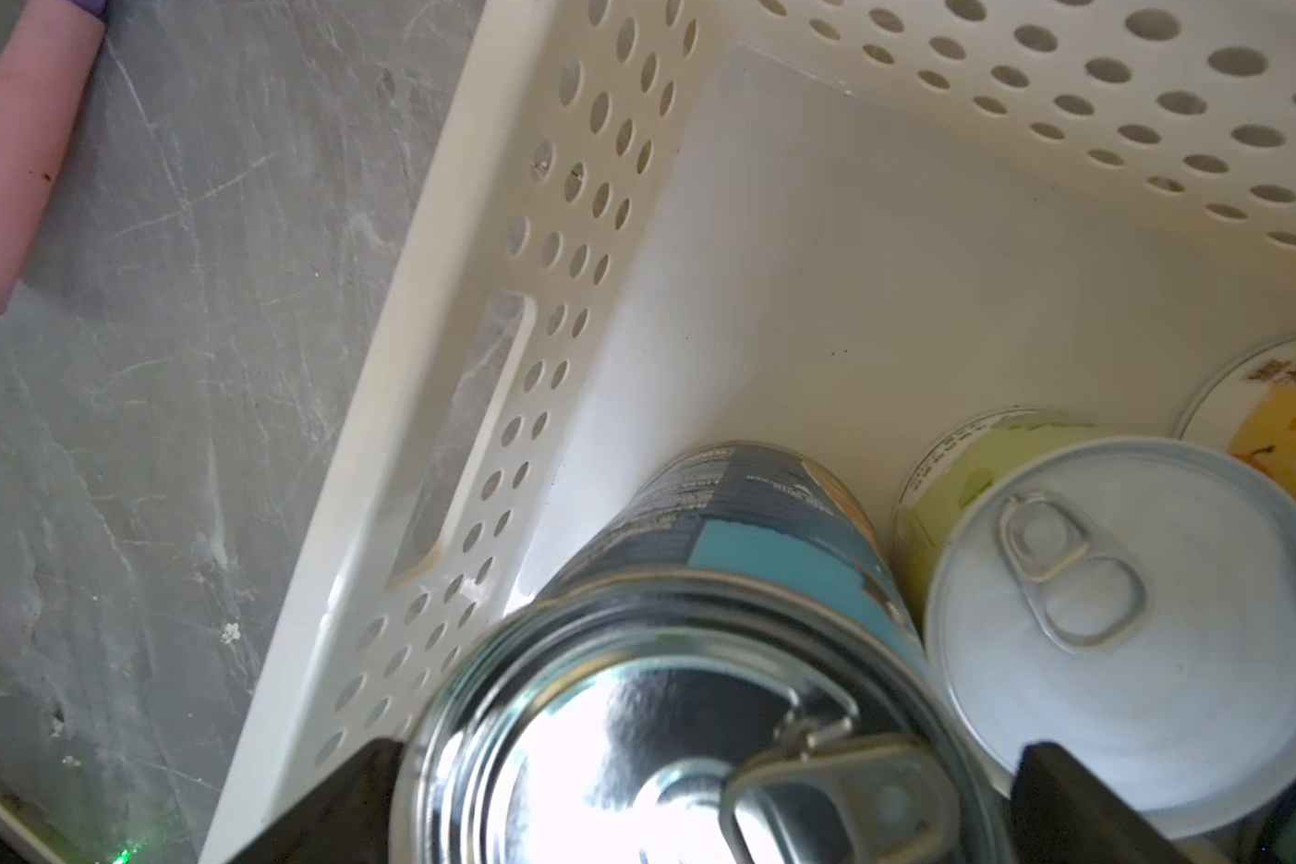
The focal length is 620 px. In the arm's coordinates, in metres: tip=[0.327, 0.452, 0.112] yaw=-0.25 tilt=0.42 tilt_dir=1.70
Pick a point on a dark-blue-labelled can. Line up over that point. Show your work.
Dark-blue-labelled can: at (679, 784)
Spot straight below the gripper: (704, 775)
Offset right in the image ≈ -0.001 m
Offset up in the image ≈ 0.010 m
Image right, in the arm's axes = (cos(yaw), sin(yaw)) = (cos(-0.25), sin(-0.25)) = (0.969, -0.247)
Image up, in the arm's axes = (-sin(yaw), cos(yaw)) = (0.247, 0.969)
Move = offset right × image right + offset up × image up = -0.001 × (0.969, -0.247) + 0.010 × (0.247, 0.969) = (0.002, 0.010) m
Goal = tip + move = (0.327, 0.452) + (0.002, 0.010) = (0.329, 0.462) m
Length of the move = √(0.002² + 0.010²) = 0.010 m
Lined up before the move (within 0.02 m)? 0.010 < 0.02, so yes
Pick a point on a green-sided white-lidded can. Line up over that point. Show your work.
Green-sided white-lidded can: at (1131, 628)
Spot straight below the gripper: (704, 775)
Offset right in the image ≈ 0.079 m
Offset up in the image ≈ 0.010 m
Image right, in the arm's axes = (cos(yaw), sin(yaw)) = (cos(-0.25), sin(-0.25)) = (0.969, -0.247)
Image up, in the arm's axes = (-sin(yaw), cos(yaw)) = (0.247, 0.969)
Move = offset right × image right + offset up × image up = 0.079 × (0.969, -0.247) + 0.010 × (0.247, 0.969) = (0.079, -0.010) m
Goal = tip + move = (0.327, 0.452) + (0.079, -0.010) = (0.406, 0.442) m
Length of the move = √(0.079² + (-0.010)²) = 0.080 m
Lined up before the move (within 0.02 m)? 0.080 ≥ 0.02, so no
